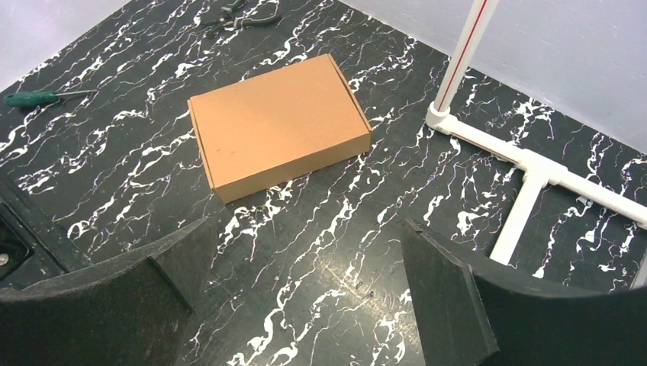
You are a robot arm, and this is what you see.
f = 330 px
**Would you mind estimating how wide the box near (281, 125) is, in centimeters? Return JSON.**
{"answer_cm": 26.3}

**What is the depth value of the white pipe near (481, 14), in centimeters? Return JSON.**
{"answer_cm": 37.4}

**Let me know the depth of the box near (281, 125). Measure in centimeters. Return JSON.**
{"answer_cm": 53.1}

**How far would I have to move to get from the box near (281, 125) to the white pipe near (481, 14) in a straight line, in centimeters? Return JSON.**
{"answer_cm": 30.9}

